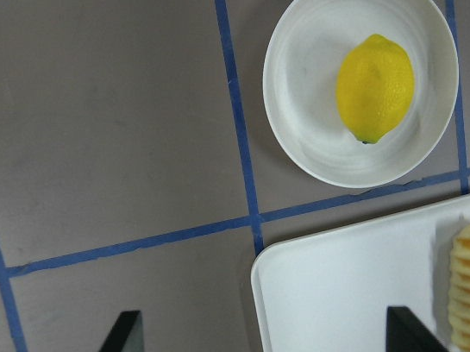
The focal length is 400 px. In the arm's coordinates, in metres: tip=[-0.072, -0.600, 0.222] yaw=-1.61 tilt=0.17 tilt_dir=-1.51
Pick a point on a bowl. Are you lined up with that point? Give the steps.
Bowl: at (352, 4)
Spot straight below the gripper: (203, 211)
Offset right in the image ≈ 0.144 m
Offset up in the image ≈ 0.193 m
Image right, in the arm's axes = (cos(yaw), sin(yaw)) = (cos(-1.61), sin(-1.61)) = (-0.039, -0.999)
Image up, in the arm's axes = (-sin(yaw), cos(yaw)) = (0.999, -0.039)
Move = offset right · image right + offset up · image up = 0.144 · (-0.039, -0.999) + 0.193 · (0.999, -0.039) = (0.187, -0.151) m
Target = tip + move = (-0.072, -0.600) + (0.187, -0.151) = (0.115, -0.751) m
Distance to move = √(0.187² + (-0.151)²) = 0.240 m
Lined up (within 0.02 m)? 0.240 ≥ 0.02, so no
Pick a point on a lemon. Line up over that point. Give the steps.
Lemon: at (374, 85)
Spot straight below the gripper: (203, 211)
Offset right in the image ≈ 0.138 m
Offset up in the image ≈ 0.110 m
Image right, in the arm's axes = (cos(yaw), sin(yaw)) = (cos(-1.61), sin(-1.61)) = (-0.039, -0.999)
Image up, in the arm's axes = (-sin(yaw), cos(yaw)) = (0.999, -0.039)
Move = offset right · image right + offset up · image up = 0.138 · (-0.039, -0.999) + 0.110 · (0.999, -0.039) = (0.105, -0.142) m
Target = tip + move = (-0.072, -0.600) + (0.105, -0.142) = (0.033, -0.742) m
Distance to move = √(0.105² + (-0.142)²) = 0.177 m
Lined up before the move (within 0.02 m)? 0.177 ≥ 0.02, so no
